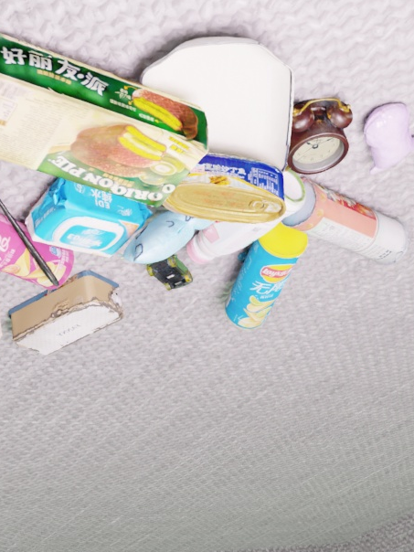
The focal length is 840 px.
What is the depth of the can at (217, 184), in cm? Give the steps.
Opposite edges: (165, 200), (285, 211)
Physical size across the line of sight ~ 14.0 cm
Apparent size = sqrt((285 - 165)**2 + (211 - 200)**2) = 121 px
Distance = focal length * physical size / apparent size = 840 * 14.0 / 121 = 97.2 cm
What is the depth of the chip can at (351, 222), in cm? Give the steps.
Opposite edges: (286, 194), (405, 249)
Physical size across the line of sight ~ 18.3 cm
Apparent size = sqrt((405 - 286)**2 + (249 - 194)**2) = 131 px
Distance = focal length * physical size / apparent size = 840 * 18.3 / 131 = 117.3 cm
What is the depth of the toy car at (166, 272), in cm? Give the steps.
Opposite edges: (149, 275), (182, 261)
Physical size across the line of sight ~ 5.2 cm
Apparent size = sqrt((182 - 149)**2 + (275 - 261)**2) = 36 px
Distance = focal length * physical size / apparent size = 840 * 5.2 / 36 = 121.3 cm
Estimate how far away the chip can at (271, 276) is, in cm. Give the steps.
Opposite edges: (291, 227), (235, 324)
Physical size across the line of sight ~ 16.4 cm
Apparent size = sqrt((291 - 235)**2 + (324 - 227)**2) = 112 px
Distance = focal length * physical size / apparent size = 840 * 16.4 / 112 = 123.0 cm
